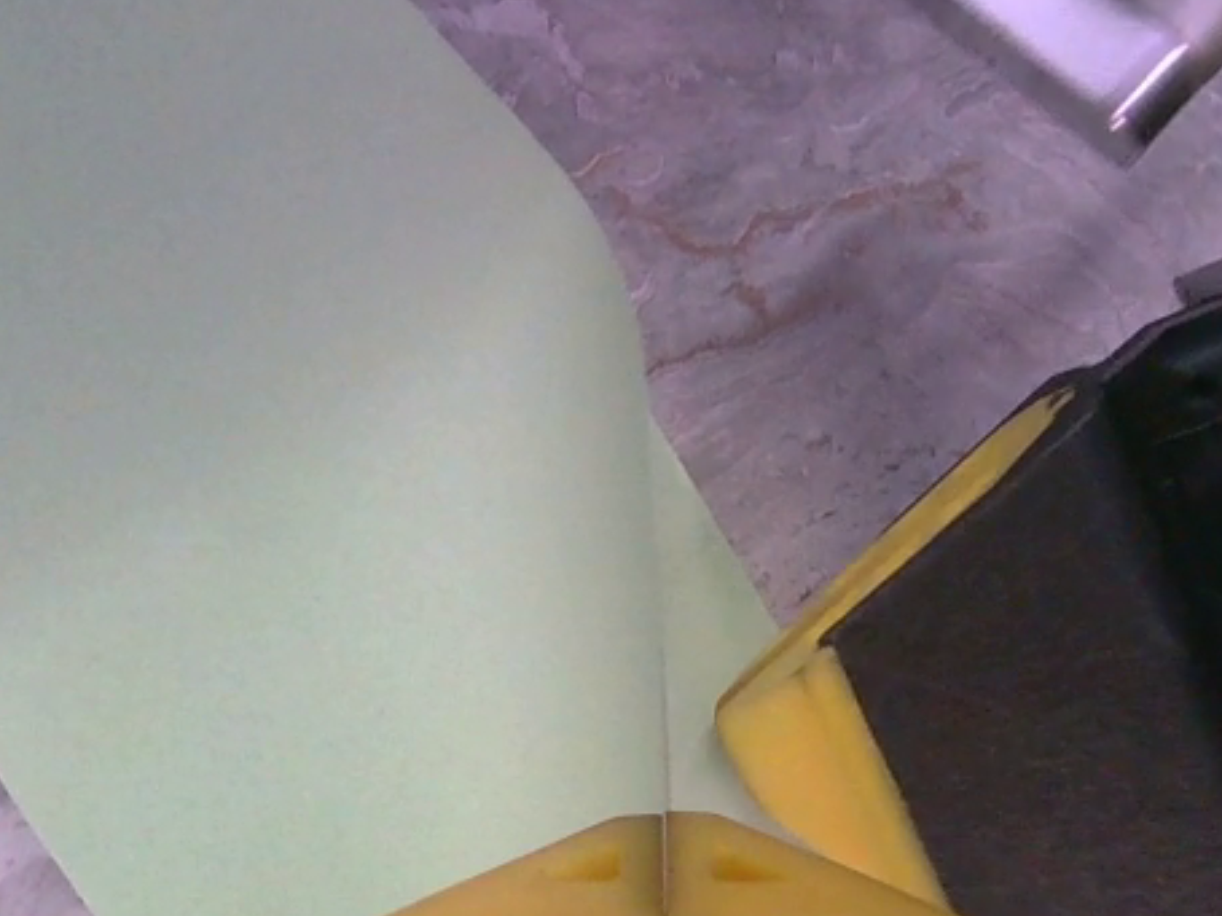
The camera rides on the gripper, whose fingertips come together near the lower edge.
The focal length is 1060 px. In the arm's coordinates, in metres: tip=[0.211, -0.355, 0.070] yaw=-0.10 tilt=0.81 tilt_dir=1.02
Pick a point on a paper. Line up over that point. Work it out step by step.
Paper: at (175, 369)
Spot straight below the gripper: (495, 841)
Offset right in the image: about -0.045 m
Offset up in the image: about 0.059 m
Image right, in the arm's axes = (cos(yaw), sin(yaw)) = (cos(-0.10), sin(-0.10)) = (0.995, -0.100)
Image up, in the arm's axes = (-sin(yaw), cos(yaw)) = (0.100, 0.995)
Move = offset right * image right + offset up * image up = -0.045 * (0.995, -0.100) + 0.059 * (0.100, 0.995) = (-0.039, 0.063) m
Goal = tip + move = (0.211, -0.355) + (-0.039, 0.063) = (0.172, -0.292) m
Length of the move = sqrt((-0.039)^2 + 0.063^2) = 0.074 m
Already lined up (within 0.02 m)? 0.074 >= 0.02, so no
